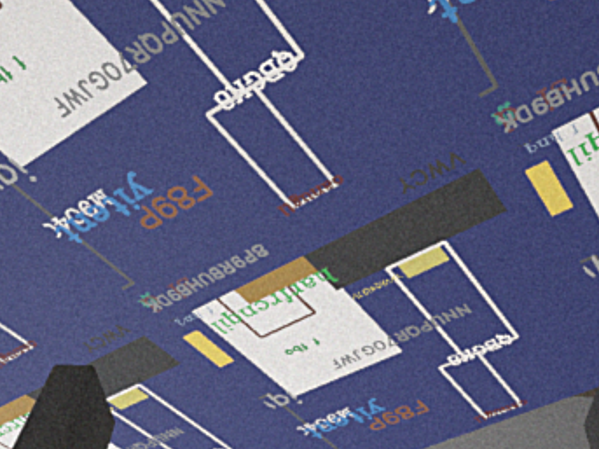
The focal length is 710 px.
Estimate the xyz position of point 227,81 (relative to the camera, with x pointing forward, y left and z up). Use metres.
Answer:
(0.131, 0.013, 0.026)

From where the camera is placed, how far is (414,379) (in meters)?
0.186

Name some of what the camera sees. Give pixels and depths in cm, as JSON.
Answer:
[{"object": "box", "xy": [261, 133], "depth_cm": 13.8}]

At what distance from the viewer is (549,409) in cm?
35.1

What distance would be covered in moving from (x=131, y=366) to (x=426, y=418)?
3.24 inches

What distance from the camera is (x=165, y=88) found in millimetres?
132

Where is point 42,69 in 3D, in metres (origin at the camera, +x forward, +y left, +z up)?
(0.131, 0.046, 0.028)

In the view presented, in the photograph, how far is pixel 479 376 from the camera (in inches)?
7.24

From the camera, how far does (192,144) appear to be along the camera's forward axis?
14.0cm

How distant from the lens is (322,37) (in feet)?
0.407

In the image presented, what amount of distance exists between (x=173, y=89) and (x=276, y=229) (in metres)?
0.038

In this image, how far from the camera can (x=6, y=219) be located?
0.508ft

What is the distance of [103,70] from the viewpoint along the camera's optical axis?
0.428ft
